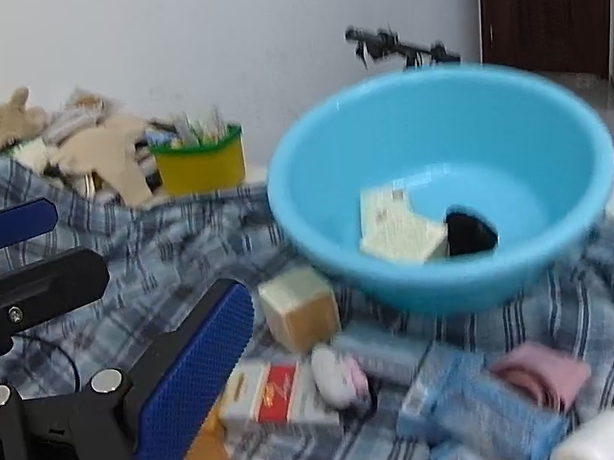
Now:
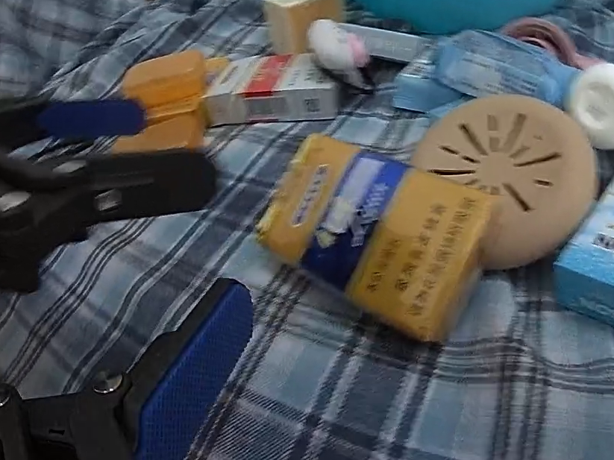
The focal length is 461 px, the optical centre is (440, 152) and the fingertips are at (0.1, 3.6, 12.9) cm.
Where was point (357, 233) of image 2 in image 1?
out of view
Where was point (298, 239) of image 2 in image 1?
out of view
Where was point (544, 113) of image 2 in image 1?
out of view
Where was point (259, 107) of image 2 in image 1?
[274, 428]
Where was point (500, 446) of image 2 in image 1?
out of view
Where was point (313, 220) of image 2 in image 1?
out of view
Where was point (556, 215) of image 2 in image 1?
out of view
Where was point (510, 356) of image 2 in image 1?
out of view
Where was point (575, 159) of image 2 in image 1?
out of view
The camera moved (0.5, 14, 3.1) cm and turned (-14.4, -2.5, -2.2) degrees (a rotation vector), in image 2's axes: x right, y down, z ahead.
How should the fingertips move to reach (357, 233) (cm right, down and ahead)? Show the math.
Same point in image 1: out of view, so can't triangulate
Depth ≈ 15.8 cm
Right of the camera = (x − centre x) × depth ÷ focal length = (357 − 440) × 15.8 ÷ 461 = -2.8 cm
Down from the camera = (y − centre y) × depth ÷ focal length = (233 − 152) × 15.8 ÷ 461 = 2.8 cm
From the fingertips = (right, down, depth) − fingertips = (-2.8, 2.8, 15.8) − (0.1, 3.6, 12.9) = (-2.9, -0.8, 2.9) cm
Between the fingers? no
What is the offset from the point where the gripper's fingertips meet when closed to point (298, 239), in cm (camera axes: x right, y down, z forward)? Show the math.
Same point in image 1: out of view, so can't triangulate
Depth ≈ 16.6 cm
Right of the camera ≈ -5.4 cm
Down from the camera ≈ 3.3 cm
From the fingertips = (right, down, depth) − fingertips = (-5.4, 3.3, 16.6) − (0.1, 3.6, 12.9) = (-5.5, -0.3, 3.7) cm
Between the fingers? no
